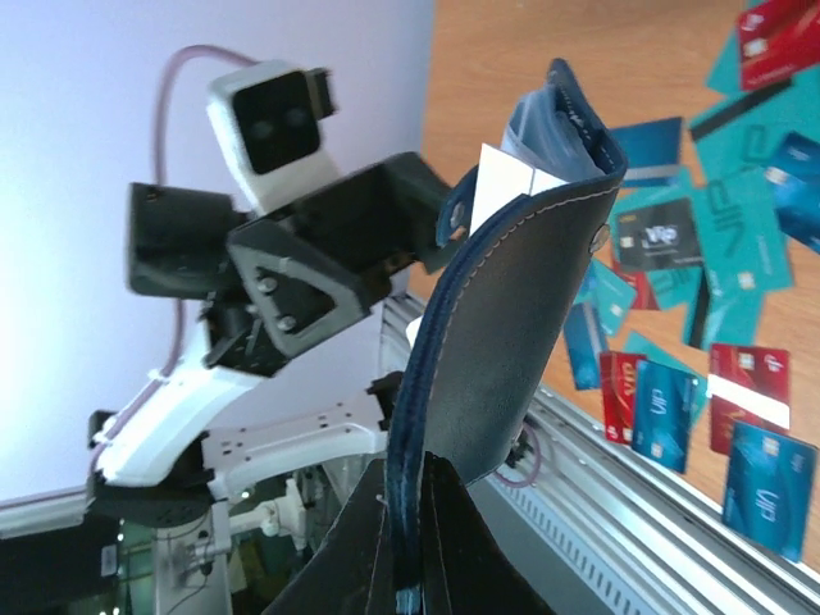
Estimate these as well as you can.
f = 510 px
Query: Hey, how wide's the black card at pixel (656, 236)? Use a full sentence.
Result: Measured across, the black card at pixel (656, 236) comes to 6.8 centimeters.
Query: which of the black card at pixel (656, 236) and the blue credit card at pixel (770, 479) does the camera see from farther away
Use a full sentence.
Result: For the black card at pixel (656, 236) versus the blue credit card at pixel (770, 479), the deeper object is the black card.
